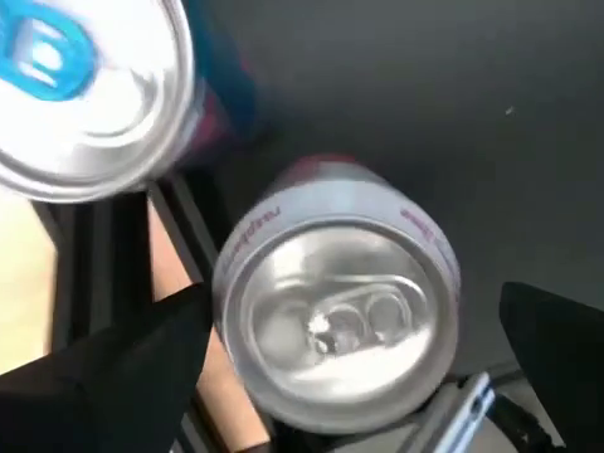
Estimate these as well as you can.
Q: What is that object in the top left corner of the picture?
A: It is a drink can with a silver top and a blue pull tab.
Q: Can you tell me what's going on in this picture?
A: A close view from above shows two drink cans by a dark surface and some black rails, with dark gripper fingers on either side of the can near the middle.
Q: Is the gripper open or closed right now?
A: It's open.
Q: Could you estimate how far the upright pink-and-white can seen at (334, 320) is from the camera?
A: 3.6in
